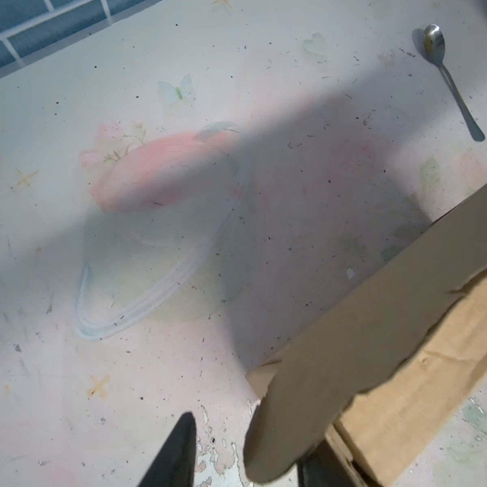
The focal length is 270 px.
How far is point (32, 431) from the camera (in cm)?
25.5
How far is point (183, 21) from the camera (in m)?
0.353
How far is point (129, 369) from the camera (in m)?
0.273
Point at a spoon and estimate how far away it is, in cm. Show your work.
Position in the image: (433, 34)
Edges: (427, 26), (473, 139)
Size in the image = √((473 − 427)² + (139 − 26)²) = 122 px
True size ≈ 15.7 cm
Distance from the camera = focal length × true size ÷ size in the image = 270 × 15.7 ÷ 122 = 34.7 cm
